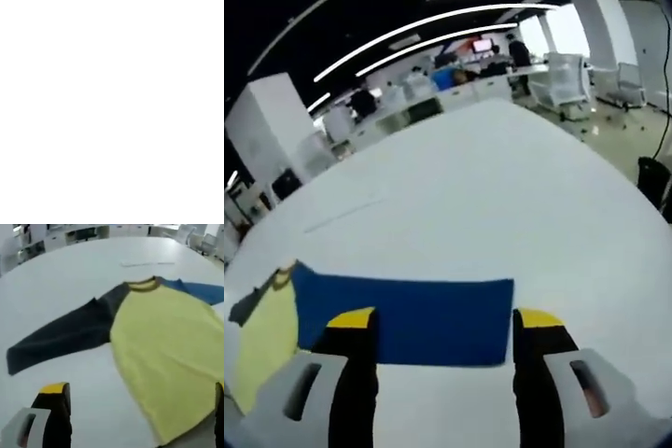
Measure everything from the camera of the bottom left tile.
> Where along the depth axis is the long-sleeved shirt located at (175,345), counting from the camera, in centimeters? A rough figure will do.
26 centimeters
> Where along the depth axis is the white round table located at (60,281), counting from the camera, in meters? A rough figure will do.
0.45 meters
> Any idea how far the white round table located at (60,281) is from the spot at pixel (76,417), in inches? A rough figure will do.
18 inches
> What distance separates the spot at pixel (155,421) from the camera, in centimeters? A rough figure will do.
18 centimeters
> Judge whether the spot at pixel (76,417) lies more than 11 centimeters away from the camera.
yes
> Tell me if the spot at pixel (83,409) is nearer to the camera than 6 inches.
no
